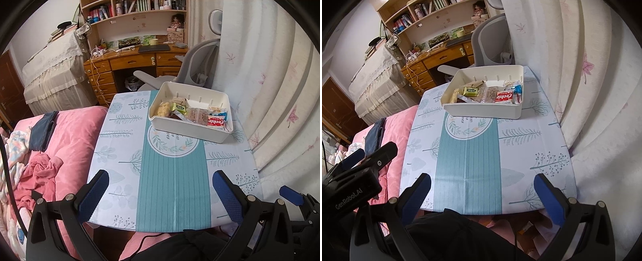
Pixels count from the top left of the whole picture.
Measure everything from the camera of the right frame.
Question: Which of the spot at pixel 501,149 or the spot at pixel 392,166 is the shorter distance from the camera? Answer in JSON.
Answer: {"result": "spot at pixel 501,149"}

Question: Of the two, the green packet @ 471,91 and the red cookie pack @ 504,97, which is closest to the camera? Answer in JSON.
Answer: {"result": "red cookie pack"}

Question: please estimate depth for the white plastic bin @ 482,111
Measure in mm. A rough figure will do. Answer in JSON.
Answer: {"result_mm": 423}

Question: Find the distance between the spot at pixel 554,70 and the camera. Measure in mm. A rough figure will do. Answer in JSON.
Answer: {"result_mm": 297}

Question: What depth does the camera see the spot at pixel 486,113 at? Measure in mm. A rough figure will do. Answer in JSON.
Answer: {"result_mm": 425}

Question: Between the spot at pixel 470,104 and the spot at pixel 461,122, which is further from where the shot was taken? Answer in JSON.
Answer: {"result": "spot at pixel 461,122"}

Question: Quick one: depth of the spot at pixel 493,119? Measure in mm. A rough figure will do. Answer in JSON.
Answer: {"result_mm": 443}

